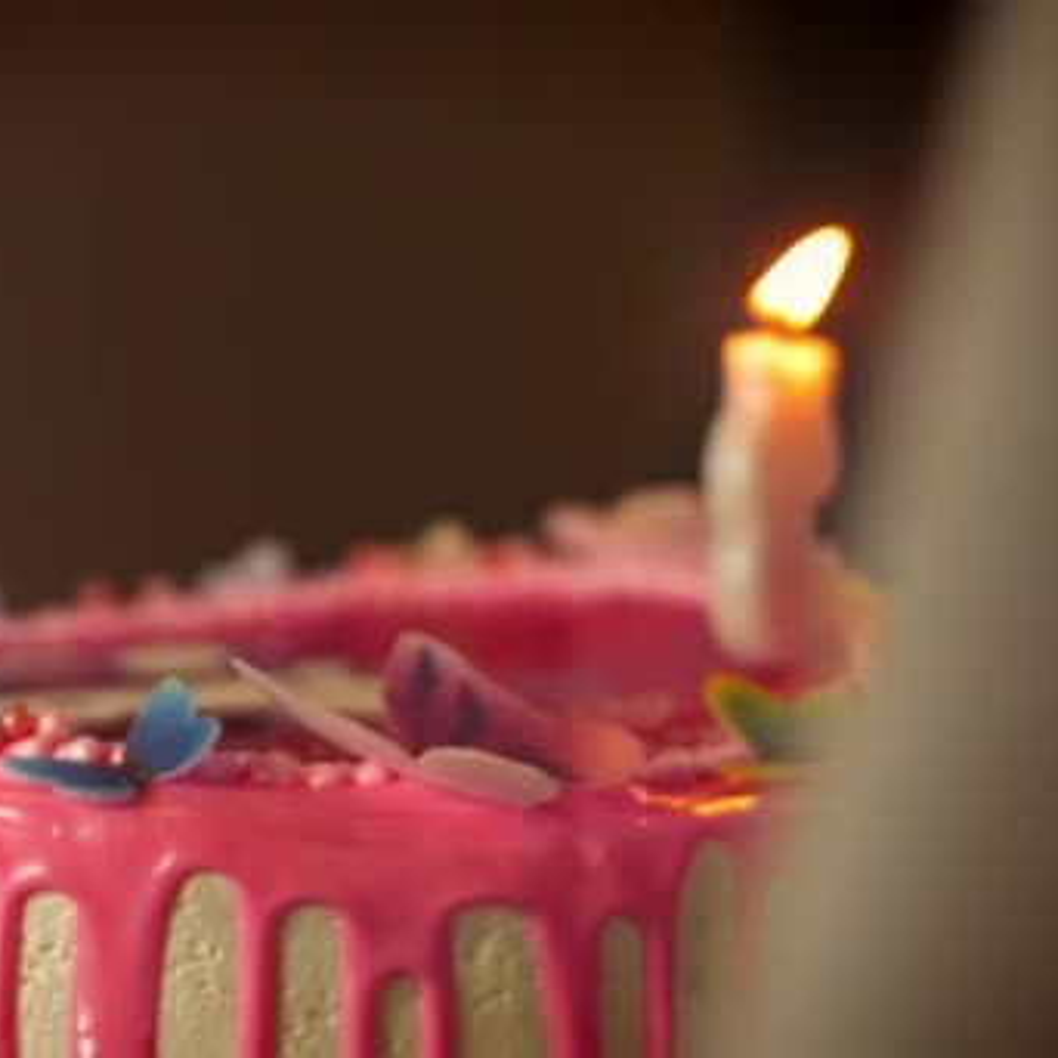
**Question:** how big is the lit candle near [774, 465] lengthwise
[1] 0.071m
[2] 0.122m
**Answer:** 1

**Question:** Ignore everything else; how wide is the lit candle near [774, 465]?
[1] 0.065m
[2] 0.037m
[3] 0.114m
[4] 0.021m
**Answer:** 4

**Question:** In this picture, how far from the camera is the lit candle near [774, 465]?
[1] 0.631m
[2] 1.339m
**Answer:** 1

